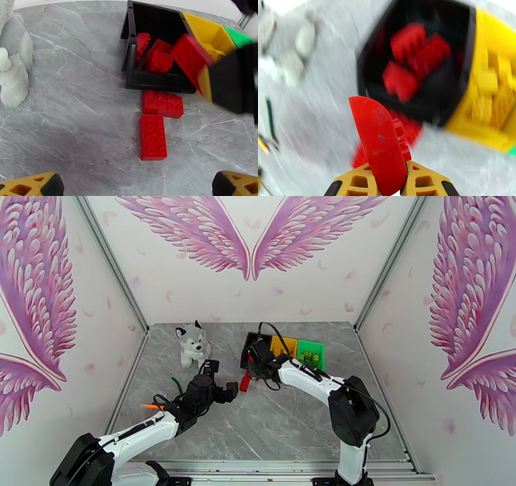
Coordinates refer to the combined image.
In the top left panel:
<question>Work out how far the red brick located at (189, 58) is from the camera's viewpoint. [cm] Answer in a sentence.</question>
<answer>In this image, the depth of the red brick located at (189, 58) is roughly 19.0 centimetres.</answer>
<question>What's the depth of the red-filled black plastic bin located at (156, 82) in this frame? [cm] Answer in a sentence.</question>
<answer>The camera is separated from the red-filled black plastic bin located at (156, 82) by 26.7 centimetres.</answer>
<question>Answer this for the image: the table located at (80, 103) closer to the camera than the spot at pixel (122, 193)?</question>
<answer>No.</answer>
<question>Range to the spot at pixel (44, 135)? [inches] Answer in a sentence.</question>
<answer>The camera is separated from the spot at pixel (44, 135) by 8.8 inches.</answer>
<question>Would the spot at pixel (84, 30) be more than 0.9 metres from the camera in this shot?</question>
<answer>No.</answer>
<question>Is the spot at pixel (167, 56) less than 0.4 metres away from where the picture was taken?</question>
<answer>Yes.</answer>
